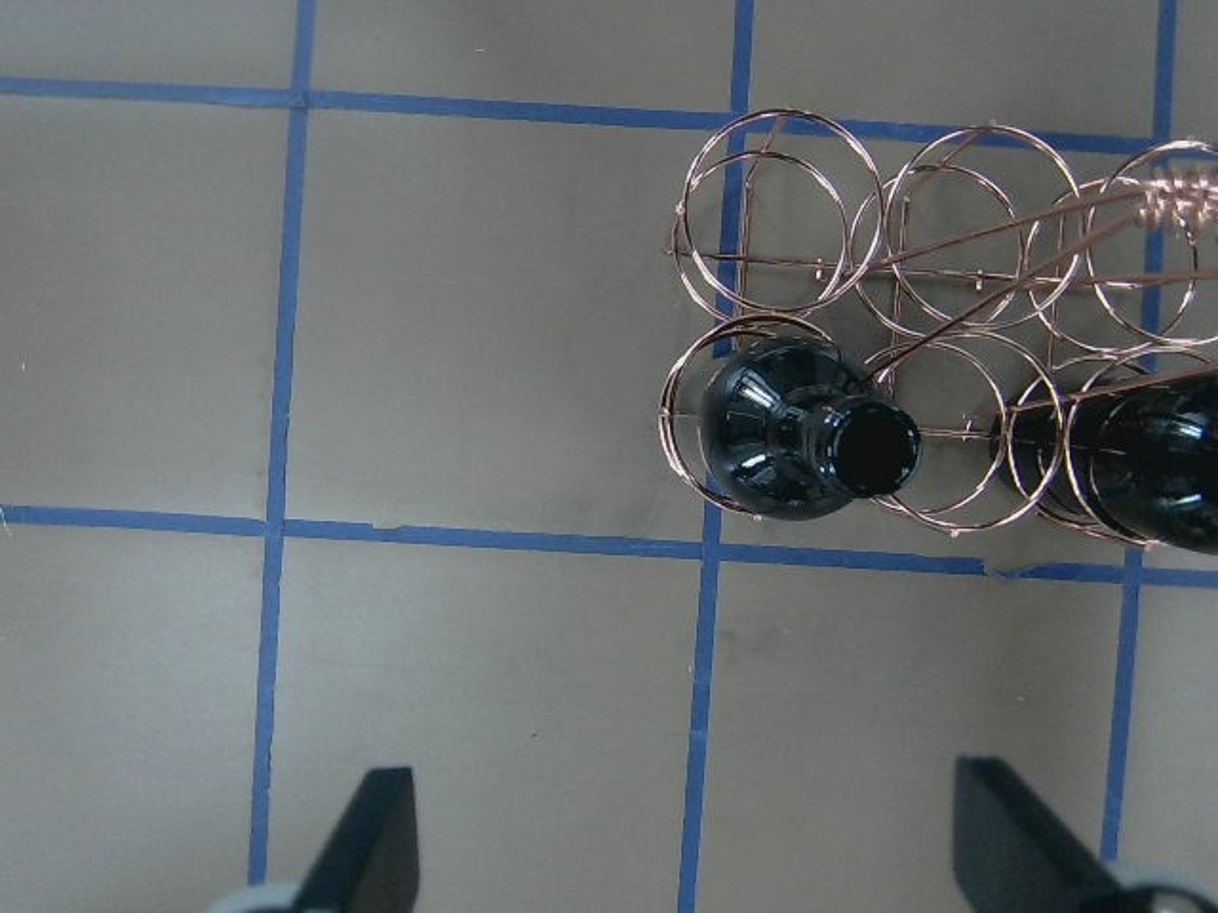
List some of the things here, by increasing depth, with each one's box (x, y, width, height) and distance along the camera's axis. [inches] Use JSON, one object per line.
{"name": "dark glass bottle", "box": [700, 339, 219, 180], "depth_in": 11.4}
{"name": "dark glass bottle", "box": [1012, 377, 206, 177], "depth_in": 13.3}

